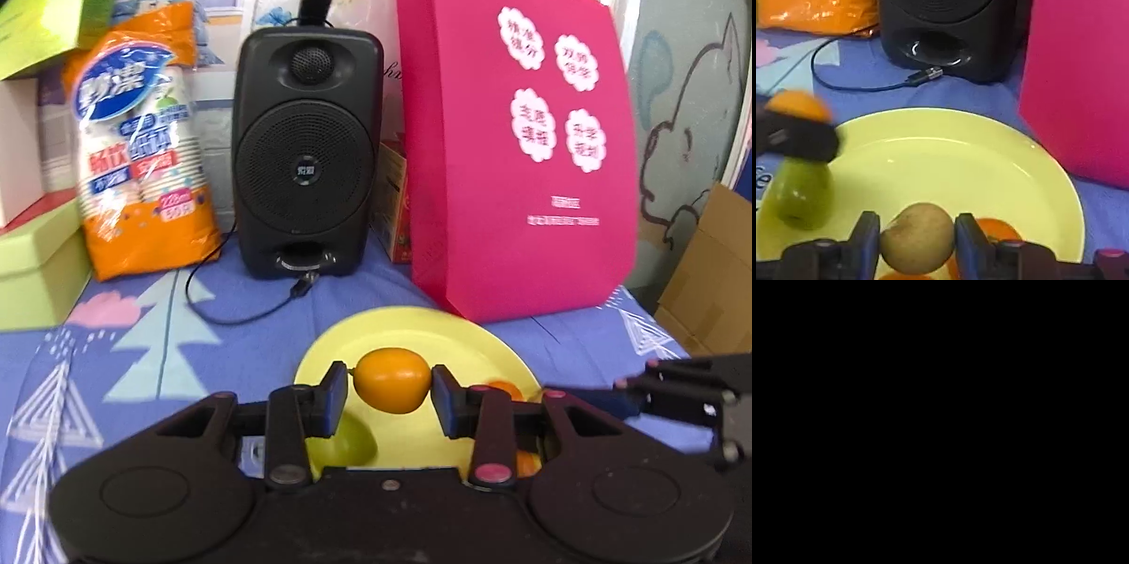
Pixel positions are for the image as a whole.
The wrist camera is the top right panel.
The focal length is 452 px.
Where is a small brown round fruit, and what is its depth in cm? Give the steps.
Pixel: (917, 237)
Edge pixels: (893, 269), (946, 211)
Size in pixels = sqrt((946 - 893)^2 + (269 - 211)^2) = 79 px
Actual size ≈ 2.3 cm
Depth = focal length * actual size / size in pixels = 452 * 2.3 / 79 = 13.2 cm
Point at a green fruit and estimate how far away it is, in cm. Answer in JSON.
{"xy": [799, 194], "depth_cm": 24.1}
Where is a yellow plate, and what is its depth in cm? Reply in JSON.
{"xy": [970, 162], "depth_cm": 30.1}
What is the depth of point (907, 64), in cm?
40.8
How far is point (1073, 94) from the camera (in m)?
0.26
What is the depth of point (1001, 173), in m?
0.29
